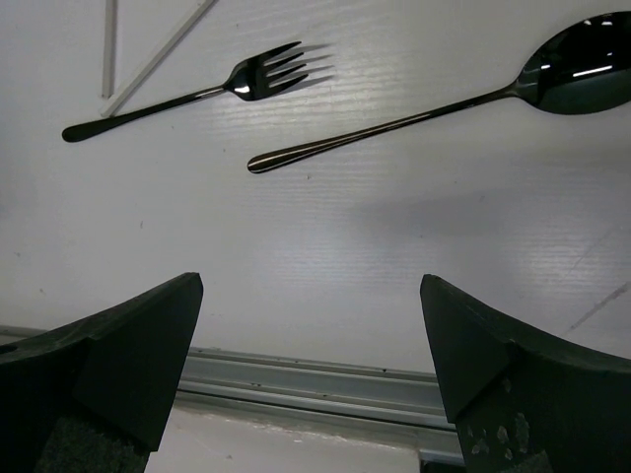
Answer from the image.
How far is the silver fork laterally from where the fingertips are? Should be 1.5in to the left.
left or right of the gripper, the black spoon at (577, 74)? Going by the photo, right.
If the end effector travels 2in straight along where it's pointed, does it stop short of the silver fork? yes
